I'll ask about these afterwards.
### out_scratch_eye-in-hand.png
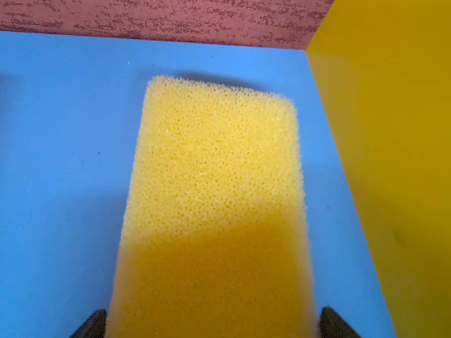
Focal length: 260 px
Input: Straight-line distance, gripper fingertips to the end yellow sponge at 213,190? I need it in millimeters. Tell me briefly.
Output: Around 45 mm to the end yellow sponge at 213,190.
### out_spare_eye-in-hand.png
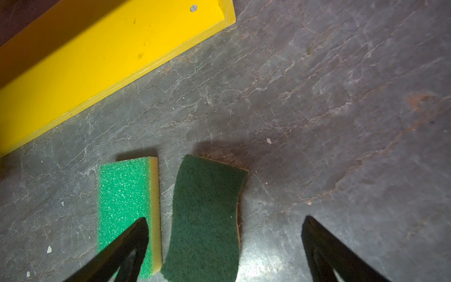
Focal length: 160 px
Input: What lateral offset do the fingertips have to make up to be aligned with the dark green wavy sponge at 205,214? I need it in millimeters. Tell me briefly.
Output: 15 mm left, roughly.
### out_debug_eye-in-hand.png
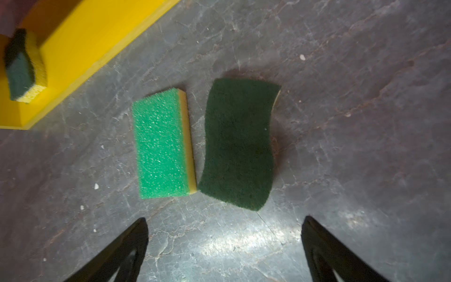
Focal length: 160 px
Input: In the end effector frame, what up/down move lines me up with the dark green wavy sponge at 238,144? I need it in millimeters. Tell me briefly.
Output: 16 mm up in the tool frame.
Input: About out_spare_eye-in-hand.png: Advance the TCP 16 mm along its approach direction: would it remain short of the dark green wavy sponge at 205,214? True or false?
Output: True
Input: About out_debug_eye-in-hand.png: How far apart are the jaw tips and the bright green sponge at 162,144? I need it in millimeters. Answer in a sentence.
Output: The gap is 119 mm.
